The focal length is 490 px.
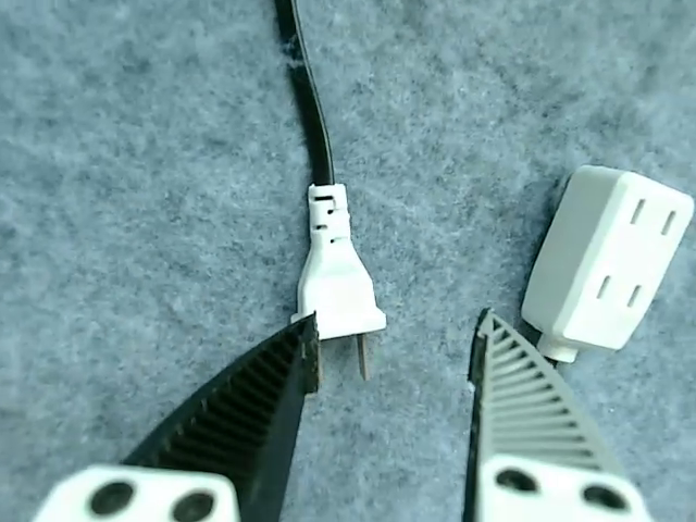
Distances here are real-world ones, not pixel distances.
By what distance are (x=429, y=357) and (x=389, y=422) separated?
0.074ft

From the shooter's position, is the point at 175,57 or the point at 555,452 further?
the point at 175,57

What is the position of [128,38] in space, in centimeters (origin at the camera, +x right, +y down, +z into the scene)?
(-4.8, -4.9, 10.9)

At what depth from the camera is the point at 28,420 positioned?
0.385 ft

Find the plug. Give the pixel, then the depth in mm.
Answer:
[336,295], 126 mm

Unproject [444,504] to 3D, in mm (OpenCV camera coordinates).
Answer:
(30, 76, 155)

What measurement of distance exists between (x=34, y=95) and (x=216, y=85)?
0.039 m

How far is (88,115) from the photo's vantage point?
11.0 cm

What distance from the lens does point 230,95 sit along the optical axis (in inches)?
4.59

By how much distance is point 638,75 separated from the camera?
0.145m

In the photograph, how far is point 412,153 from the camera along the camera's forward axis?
13.1cm

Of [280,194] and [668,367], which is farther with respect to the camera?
[668,367]

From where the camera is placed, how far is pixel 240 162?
0.120 metres

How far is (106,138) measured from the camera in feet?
0.365

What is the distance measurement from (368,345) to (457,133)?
63 mm

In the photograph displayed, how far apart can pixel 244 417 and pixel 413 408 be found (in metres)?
0.066

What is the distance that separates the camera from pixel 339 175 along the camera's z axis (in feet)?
0.417

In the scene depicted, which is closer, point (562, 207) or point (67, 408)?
point (67, 408)
